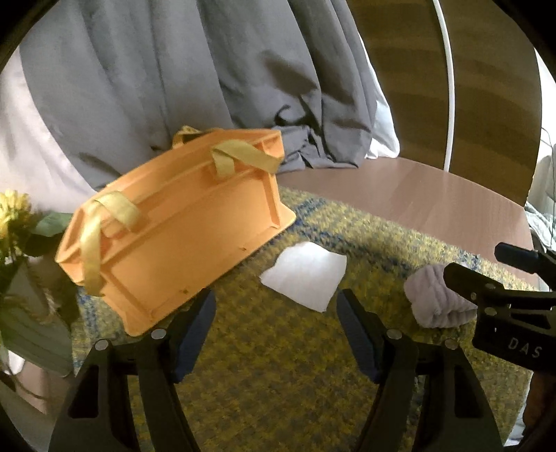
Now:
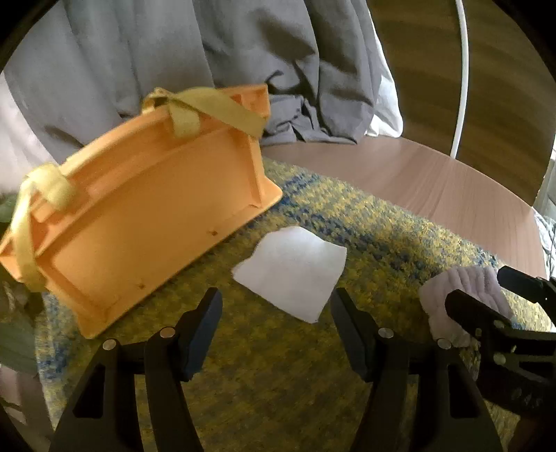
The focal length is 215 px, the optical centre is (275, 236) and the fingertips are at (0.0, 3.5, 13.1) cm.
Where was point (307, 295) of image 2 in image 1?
[317, 292]
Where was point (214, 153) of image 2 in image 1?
[243, 187]
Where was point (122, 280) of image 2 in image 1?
[168, 287]
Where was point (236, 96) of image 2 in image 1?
[258, 144]
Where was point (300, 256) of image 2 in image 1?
[311, 264]
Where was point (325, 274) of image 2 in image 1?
[331, 277]
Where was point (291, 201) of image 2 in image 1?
[302, 222]
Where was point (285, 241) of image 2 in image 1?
[299, 254]
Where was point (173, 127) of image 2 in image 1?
[216, 171]
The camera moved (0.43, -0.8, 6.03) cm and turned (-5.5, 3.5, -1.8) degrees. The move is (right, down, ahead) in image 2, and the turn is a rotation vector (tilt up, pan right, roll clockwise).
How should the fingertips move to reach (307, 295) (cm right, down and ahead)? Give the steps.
Match in image 1: (317, 292)
Lens distortion: small
With the camera's turn undone = (317, 292) rotated by (5.5, -3.5, 1.8) degrees = (301, 271)
Disparity in y = 271 − 295 = -24 px
Pixels from centre = 271 − 236 = 35 px
Depth = (focal length × move down − pixels from centre × move ahead) / disparity = (215 × (-0.8) − 35 × 6.03) / (-24) = (-172 − 211.05) / (-24) = -383.05 / (-24) = 16.0 cm
Right of the camera ≈ 2.5 cm
Down from the camera ≈ 4.5 cm
From the fingertips = (right, down, depth) − fingertips = (2.5, 4.5, 16.0) − (0.0, 3.5, 13.1) = (2.5, 1.0, 2.9) cm
Between the fingers? no
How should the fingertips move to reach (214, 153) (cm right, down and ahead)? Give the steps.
Match in image 1: (243, 187)
Lens distortion: too large to triangulate
Depth by eye ≈ 17.1 cm
Right of the camera ≈ -5.2 cm
Down from the camera ≈ -7.3 cm
From the fingertips = (right, down, depth) − fingertips = (-5.2, -7.3, 17.1) − (0.0, 3.5, 13.1) = (-5.2, -10.8, 4.0) cm
Between the fingers? no
